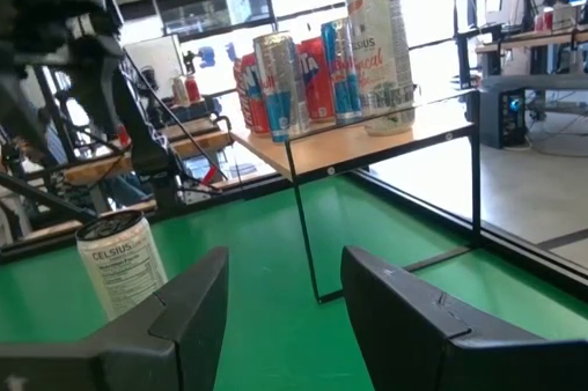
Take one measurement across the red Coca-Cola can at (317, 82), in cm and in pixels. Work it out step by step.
Real span ~ 11.6 cm
Endpoints: (310, 39), (323, 119)
Apparent span = sqrt((323 - 310)**2 + (119 - 39)**2) = 81 px
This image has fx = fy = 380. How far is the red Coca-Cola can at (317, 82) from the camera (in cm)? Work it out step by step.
Distance from the camera = focal length * real span / apparent span = 380 * 11.6 / 81 = 54.4 cm
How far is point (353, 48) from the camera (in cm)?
42.0
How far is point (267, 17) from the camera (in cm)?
328.4
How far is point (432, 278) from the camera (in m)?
0.413
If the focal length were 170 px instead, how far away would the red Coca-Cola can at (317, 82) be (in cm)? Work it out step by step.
Distance from the camera = focal length * real span / apparent span = 170 * 11.6 / 81 = 24.3 cm
